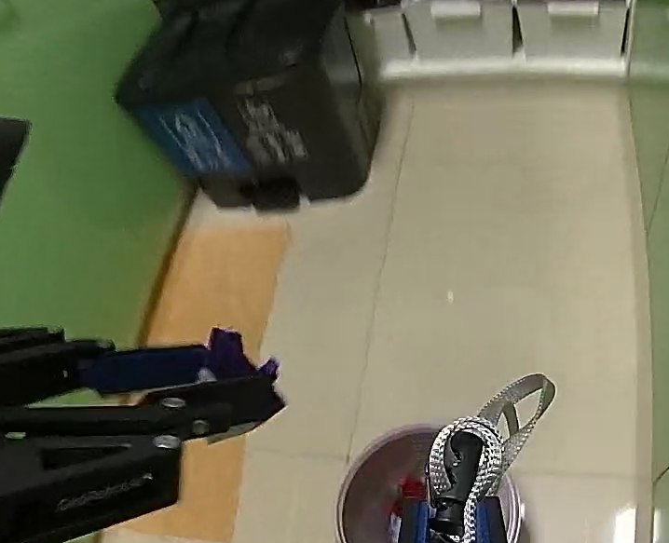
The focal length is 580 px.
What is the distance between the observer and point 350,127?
3.372 ft

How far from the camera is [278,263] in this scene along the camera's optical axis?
1103 mm

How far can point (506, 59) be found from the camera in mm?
1077

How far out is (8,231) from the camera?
79.1cm

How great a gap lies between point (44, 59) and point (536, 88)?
93.9cm

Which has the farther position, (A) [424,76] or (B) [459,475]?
(A) [424,76]

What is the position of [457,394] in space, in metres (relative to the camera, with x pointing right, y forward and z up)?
(0.187, 0.844, -0.187)

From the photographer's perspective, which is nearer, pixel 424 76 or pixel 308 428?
pixel 308 428

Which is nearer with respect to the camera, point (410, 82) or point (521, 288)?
point (521, 288)

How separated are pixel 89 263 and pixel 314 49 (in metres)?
0.53

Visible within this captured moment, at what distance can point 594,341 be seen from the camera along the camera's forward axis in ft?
2.67

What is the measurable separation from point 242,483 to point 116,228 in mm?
526

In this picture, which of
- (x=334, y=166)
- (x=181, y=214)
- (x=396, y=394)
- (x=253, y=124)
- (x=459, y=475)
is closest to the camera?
(x=459, y=475)

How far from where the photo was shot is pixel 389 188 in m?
1.11

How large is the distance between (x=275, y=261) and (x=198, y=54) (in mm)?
419

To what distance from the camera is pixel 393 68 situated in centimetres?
116.0

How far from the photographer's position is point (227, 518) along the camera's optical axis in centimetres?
86.5

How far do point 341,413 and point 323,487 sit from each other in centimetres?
12.3

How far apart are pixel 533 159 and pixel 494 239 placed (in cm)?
20.2

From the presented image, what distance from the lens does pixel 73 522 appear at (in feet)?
0.39

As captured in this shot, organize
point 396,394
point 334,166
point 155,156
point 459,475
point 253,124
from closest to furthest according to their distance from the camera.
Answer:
point 459,475, point 396,394, point 253,124, point 334,166, point 155,156

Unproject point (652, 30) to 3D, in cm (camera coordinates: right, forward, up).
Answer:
(43.6, 69.9, 38.0)

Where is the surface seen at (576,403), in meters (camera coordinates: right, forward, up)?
(0.353, 0.772, -0.190)
